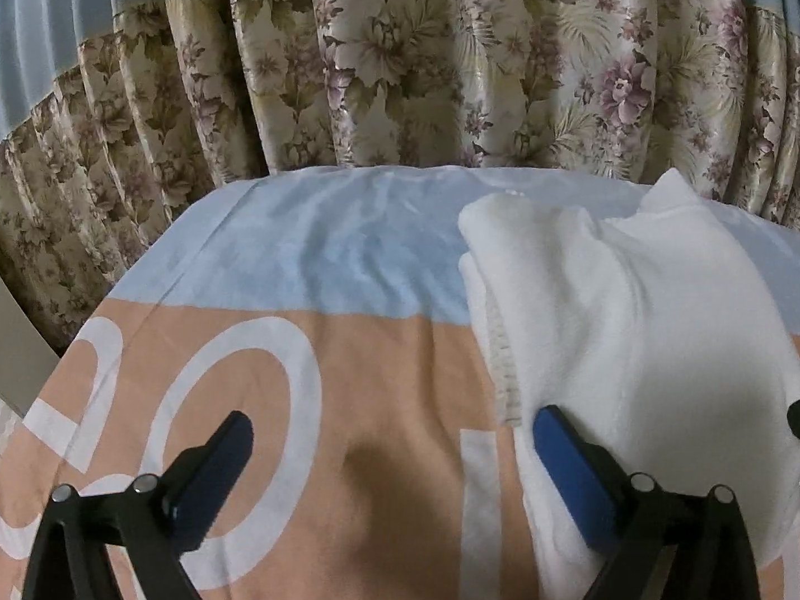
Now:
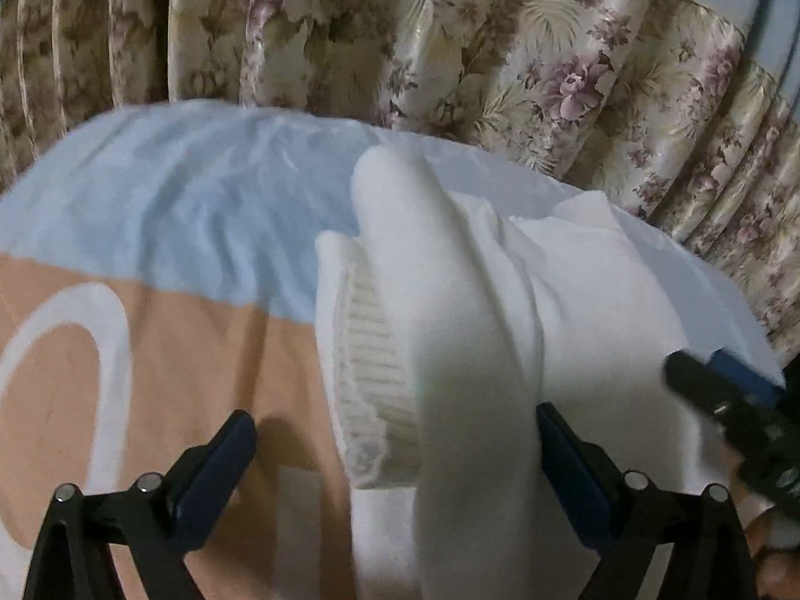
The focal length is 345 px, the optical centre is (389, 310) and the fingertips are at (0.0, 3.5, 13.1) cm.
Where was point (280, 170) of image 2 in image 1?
[405, 214]
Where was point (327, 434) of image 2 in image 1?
[495, 401]
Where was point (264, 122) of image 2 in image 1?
[377, 178]
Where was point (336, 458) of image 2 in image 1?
[505, 418]
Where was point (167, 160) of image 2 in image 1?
[302, 217]
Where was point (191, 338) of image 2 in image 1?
[370, 346]
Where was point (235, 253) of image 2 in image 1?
[391, 279]
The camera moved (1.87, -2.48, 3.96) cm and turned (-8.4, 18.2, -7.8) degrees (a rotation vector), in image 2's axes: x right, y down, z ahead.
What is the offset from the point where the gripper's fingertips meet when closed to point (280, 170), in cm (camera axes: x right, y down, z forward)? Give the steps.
In image 1: (405, 214)
Lens distortion: too large to triangulate
Estimated depth ≈ 22.0 cm
Right of the camera ≈ -7.7 cm
Down from the camera ≈ -9.9 cm
Offset = (right, down, depth) − fingertips = (-7.7, -9.9, 22.0) − (0.0, 3.5, 13.1) = (-7.7, -13.4, 8.9) cm
Would closing now pinch that exact spot? no
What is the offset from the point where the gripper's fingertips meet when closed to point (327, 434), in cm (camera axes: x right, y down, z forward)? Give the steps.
In image 1: (495, 401)
Lens distortion: small
Without the rotation = (495, 401) rotated by (8.4, -18.2, 7.8) degrees = (372, 351)
Disparity in y = 351 − 434 = -83 px
Pixels from centre = 351 − 310 = 41 px
Depth = (focal length × move down − pixels from centre × move ahead) ÷ disparity = (345 × (-2.48) − 41 × 3.96) ÷ (-83) = (-855.6 − 162.36) ÷ (-83) = -1017.96 ÷ (-83) = 12.3 cm
Right of the camera ≈ -2.4 cm
Down from the camera ≈ 4.7 cm
Offset = (right, down, depth) − fingertips = (-2.4, 4.7, 12.3) − (0.0, 3.5, 13.1) = (-2.4, 1.2, -0.8) cm
Would closing now pinch that exact spot? maybe
